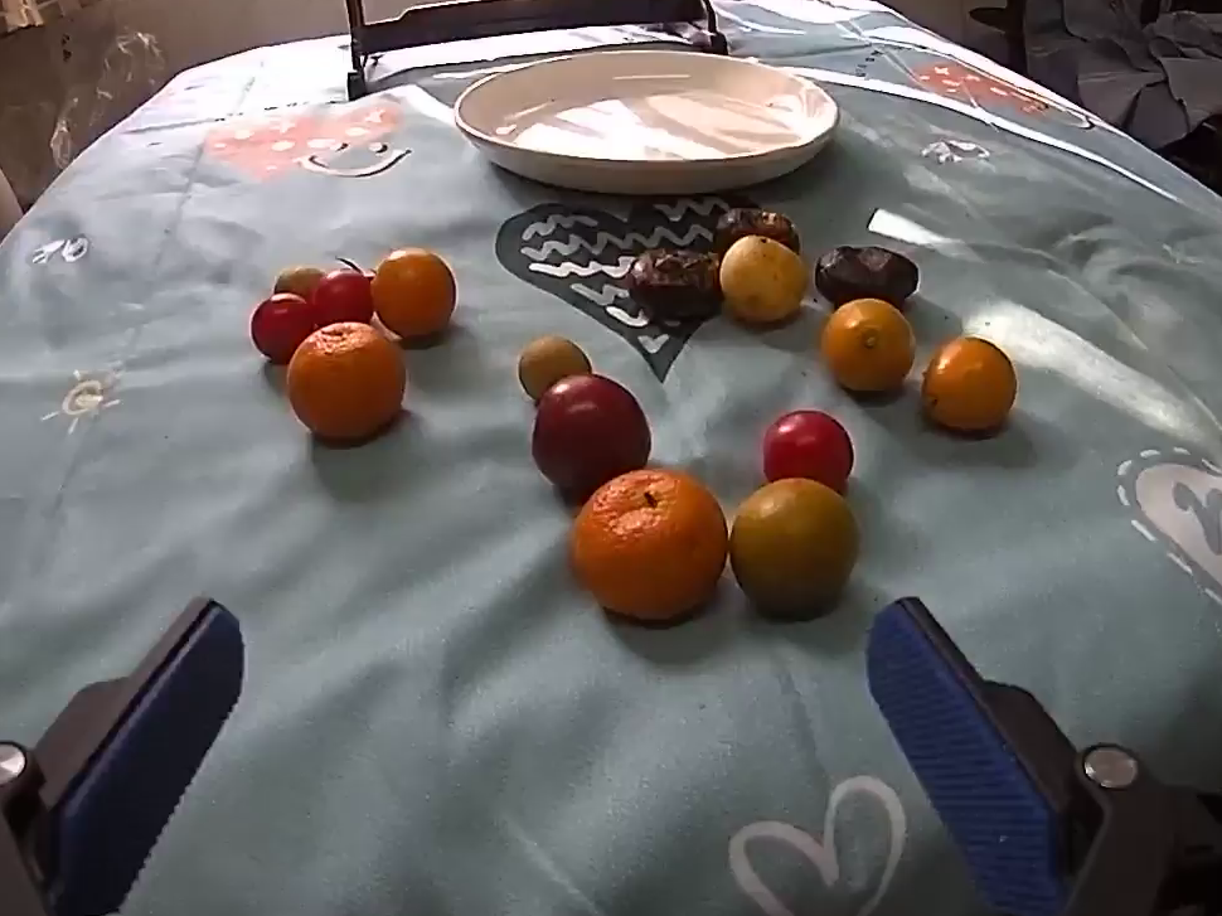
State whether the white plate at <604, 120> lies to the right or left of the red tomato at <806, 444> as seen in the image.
Left
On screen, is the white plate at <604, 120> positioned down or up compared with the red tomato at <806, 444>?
Up
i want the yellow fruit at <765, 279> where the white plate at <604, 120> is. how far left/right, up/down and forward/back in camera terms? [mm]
Left by 53mm / up by 145mm / forward by 217mm
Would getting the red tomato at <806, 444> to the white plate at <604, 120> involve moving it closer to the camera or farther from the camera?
Farther
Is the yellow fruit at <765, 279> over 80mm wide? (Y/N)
N
